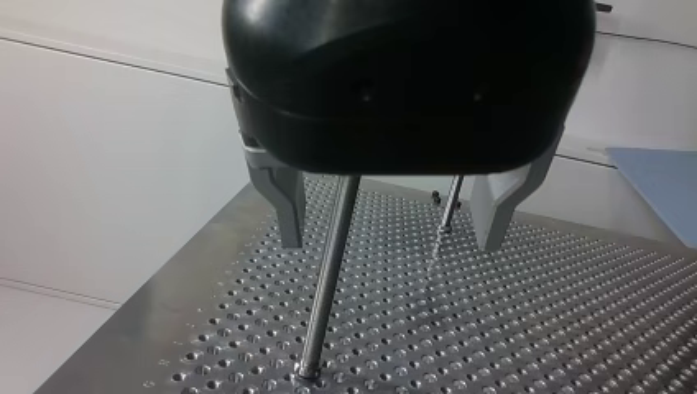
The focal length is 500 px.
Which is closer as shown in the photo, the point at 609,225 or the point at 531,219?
the point at 531,219

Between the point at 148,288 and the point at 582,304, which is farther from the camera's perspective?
the point at 582,304

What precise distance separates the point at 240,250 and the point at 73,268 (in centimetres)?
115.7

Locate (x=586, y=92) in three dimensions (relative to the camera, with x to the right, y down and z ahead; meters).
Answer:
(0.630, -0.326, 1.363)

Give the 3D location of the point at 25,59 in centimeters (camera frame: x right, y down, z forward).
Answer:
(-78.6, -36.6, 119.4)

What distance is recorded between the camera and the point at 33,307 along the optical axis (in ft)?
4.411

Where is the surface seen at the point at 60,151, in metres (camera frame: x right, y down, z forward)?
(-0.744, -0.154, 1.268)

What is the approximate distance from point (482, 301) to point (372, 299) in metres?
0.109

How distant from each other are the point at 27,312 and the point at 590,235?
4.476 feet

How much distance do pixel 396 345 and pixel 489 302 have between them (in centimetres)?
13.1

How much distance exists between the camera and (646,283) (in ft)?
1.919

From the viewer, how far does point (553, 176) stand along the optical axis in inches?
46.68

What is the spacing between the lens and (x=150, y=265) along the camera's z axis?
136.4 cm

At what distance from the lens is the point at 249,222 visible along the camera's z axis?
0.513 metres

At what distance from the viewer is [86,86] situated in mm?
1203

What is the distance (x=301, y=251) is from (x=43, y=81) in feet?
3.527

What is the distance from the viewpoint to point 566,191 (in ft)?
3.918

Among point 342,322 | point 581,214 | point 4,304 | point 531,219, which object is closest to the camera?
point 342,322

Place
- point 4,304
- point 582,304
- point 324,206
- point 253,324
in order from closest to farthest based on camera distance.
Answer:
1. point 253,324
2. point 582,304
3. point 324,206
4. point 4,304

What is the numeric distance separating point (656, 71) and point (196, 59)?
1.224 meters

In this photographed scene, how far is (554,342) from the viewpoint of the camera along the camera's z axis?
1.350ft

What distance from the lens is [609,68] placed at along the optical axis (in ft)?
4.382

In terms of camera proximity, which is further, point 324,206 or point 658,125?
point 658,125
